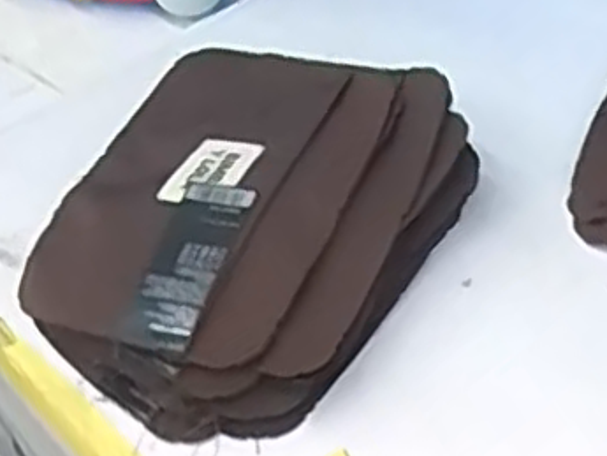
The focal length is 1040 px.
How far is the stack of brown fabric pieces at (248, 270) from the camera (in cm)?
51.8
